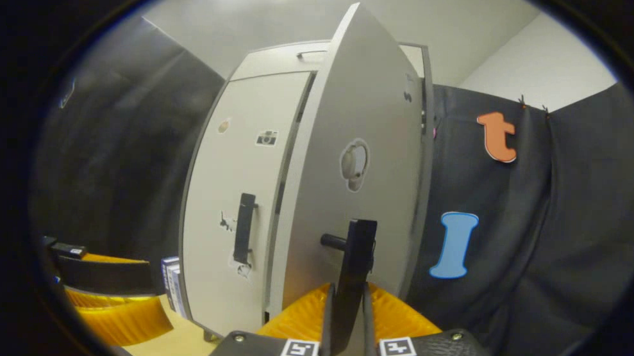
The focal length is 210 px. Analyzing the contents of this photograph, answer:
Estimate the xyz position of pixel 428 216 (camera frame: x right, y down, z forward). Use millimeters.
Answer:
(389, 149, 629)

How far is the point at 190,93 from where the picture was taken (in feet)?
2.676

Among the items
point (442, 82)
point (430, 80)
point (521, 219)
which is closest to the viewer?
point (430, 80)

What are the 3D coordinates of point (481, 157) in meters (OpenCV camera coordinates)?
(0.596, -0.109, 0.578)

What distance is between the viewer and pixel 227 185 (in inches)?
15.46

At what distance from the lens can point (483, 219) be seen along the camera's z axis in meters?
0.540

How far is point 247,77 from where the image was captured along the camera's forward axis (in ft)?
1.537

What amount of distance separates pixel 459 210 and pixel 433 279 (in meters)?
0.309

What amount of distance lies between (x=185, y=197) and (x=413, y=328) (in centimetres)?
51.7

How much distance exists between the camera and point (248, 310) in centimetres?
34.3

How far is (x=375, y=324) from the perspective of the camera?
0.235 feet

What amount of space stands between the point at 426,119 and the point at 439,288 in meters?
0.692

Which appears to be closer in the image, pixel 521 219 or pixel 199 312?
pixel 199 312

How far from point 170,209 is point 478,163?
1272 millimetres

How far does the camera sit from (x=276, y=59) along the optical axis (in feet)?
1.512

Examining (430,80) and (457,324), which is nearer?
(430,80)

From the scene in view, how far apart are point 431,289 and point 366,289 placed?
0.720m

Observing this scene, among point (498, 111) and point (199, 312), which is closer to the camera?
point (199, 312)

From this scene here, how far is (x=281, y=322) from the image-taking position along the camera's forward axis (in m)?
0.079

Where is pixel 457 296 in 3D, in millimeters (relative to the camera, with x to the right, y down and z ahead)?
(525, 507, 521)

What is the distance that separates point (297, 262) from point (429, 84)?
40.7 centimetres

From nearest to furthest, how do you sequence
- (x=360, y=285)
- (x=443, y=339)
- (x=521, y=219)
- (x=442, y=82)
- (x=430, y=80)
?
(x=443, y=339)
(x=360, y=285)
(x=430, y=80)
(x=521, y=219)
(x=442, y=82)

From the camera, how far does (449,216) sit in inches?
23.50
